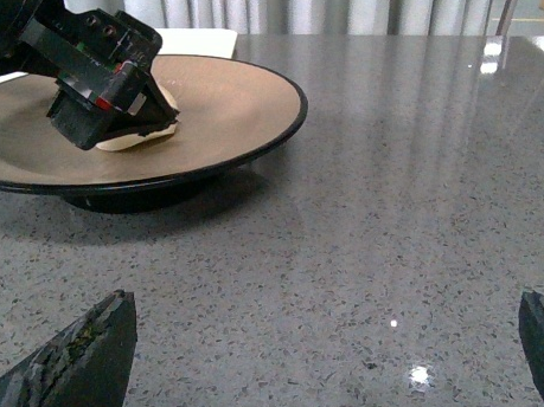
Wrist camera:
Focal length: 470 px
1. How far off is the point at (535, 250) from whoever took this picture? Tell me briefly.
The point at (535, 250) sits about 9.8 inches away.
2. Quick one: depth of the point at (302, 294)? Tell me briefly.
That's 8.7 inches.
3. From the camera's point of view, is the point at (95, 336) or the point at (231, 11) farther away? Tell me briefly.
My answer is the point at (231, 11).
